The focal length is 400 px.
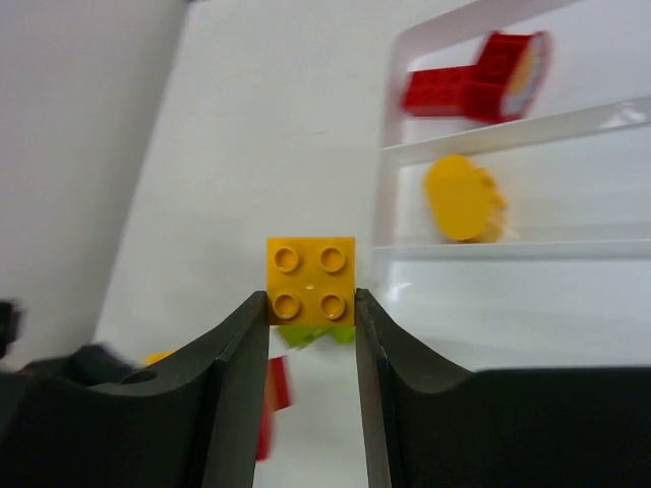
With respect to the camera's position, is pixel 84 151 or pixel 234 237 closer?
pixel 234 237

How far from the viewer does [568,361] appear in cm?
23.4

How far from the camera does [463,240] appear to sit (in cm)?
26.1

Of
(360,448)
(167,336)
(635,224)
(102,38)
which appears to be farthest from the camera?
(102,38)

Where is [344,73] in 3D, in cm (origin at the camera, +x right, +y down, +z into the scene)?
(1.7, -17.8, 41.1)

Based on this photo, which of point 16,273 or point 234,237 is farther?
point 16,273

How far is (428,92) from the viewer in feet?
1.02

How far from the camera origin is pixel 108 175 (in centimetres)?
69.8

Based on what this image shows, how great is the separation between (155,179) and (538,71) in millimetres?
553

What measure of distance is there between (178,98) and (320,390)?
527 mm

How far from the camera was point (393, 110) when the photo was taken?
1.084 ft

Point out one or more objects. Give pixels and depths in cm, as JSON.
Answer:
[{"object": "yellow brick", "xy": [310, 278], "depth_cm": 14.1}]

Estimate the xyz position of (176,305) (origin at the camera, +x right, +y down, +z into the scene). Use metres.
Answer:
(-0.194, 0.075, 0.515)

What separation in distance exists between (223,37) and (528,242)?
1.785 ft

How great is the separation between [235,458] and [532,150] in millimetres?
269

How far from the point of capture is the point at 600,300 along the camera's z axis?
0.23m

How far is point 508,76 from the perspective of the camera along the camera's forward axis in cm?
25.0

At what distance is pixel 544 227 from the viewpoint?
0.26 m
